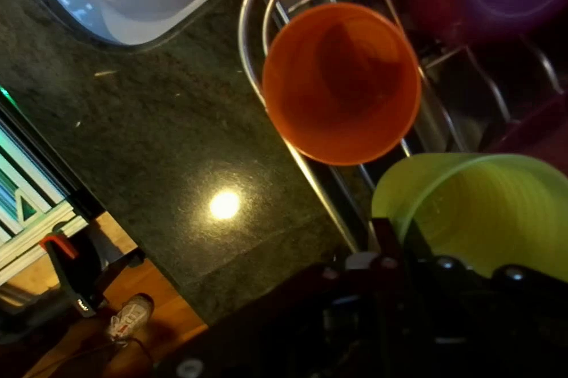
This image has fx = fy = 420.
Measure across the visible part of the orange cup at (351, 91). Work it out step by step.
True size ≈ 7.4 cm
Edges: (278, 33), (405, 134)
Apparent size = √((405 - 278)² + (134 - 33)²) = 162 px
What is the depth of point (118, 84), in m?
0.352
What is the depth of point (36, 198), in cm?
48.3
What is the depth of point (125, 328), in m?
1.607
